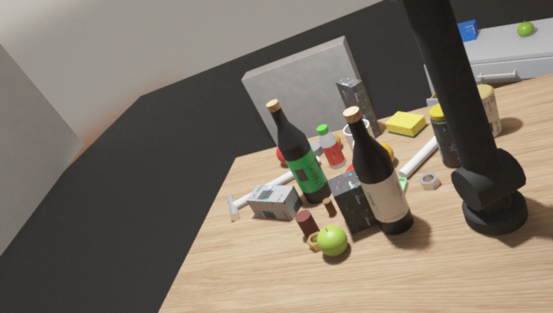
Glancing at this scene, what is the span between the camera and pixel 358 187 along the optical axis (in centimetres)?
84.8

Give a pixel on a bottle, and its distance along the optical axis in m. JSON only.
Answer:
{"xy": [299, 157], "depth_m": 0.983}

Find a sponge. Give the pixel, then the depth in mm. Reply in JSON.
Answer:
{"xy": [406, 124], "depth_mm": 1103}

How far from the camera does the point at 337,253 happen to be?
0.86 meters

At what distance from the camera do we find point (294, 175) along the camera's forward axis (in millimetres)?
1030

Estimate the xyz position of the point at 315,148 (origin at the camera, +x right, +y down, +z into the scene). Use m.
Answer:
(0.123, -0.025, 1.237)

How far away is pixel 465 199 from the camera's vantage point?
759 mm

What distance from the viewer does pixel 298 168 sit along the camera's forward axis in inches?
39.40

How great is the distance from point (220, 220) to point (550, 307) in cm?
83.6

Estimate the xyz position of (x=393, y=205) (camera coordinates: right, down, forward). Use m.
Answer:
(0.240, 0.100, 0.811)

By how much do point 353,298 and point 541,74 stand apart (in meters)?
1.42

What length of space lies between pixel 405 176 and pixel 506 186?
0.29m

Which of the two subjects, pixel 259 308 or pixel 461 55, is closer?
pixel 461 55

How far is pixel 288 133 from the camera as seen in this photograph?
0.96 metres

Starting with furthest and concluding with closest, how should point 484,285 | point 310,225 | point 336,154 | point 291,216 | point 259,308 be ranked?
point 336,154, point 291,216, point 310,225, point 259,308, point 484,285

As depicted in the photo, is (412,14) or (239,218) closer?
(412,14)

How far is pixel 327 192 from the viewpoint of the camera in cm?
105.4

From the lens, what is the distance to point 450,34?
612mm

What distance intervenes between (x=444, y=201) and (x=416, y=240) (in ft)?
0.40

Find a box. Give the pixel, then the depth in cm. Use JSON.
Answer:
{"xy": [275, 201], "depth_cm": 103.5}
